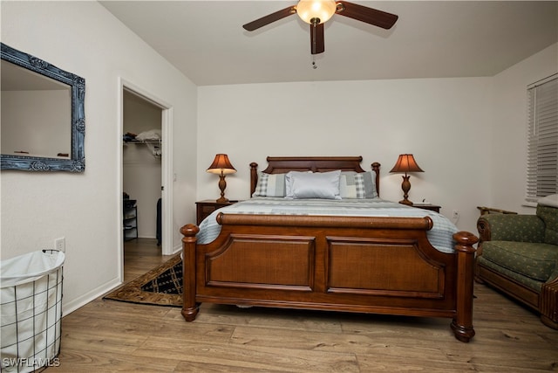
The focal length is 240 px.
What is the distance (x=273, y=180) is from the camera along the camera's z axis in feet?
10.4

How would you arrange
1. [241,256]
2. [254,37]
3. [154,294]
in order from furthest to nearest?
[254,37] → [154,294] → [241,256]

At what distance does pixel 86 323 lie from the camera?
5.16 feet

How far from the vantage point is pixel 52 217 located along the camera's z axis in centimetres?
161

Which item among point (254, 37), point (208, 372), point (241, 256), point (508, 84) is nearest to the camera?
point (208, 372)

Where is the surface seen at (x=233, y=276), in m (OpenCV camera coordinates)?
(-0.30, 0.60, 1.59)

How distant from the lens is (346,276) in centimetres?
151

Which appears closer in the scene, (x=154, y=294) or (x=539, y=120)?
(x=154, y=294)

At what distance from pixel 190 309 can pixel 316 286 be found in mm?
854

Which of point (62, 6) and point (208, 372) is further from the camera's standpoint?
point (62, 6)

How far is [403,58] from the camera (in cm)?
280

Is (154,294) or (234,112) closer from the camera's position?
(154,294)

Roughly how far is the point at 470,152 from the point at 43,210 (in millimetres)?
4570

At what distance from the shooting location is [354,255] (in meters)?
1.50

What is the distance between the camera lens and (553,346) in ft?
4.56

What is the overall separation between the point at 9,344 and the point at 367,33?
328 centimetres

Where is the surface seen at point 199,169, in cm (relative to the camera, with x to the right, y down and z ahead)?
(-124, -27, 373)

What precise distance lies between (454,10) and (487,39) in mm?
760

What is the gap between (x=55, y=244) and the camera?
162 cm

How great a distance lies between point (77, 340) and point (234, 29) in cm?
265

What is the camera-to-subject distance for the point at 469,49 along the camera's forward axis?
8.46 ft

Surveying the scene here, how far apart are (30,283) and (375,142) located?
361 centimetres

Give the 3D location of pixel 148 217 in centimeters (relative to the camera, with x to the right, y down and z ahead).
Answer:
(-213, 51, 392)
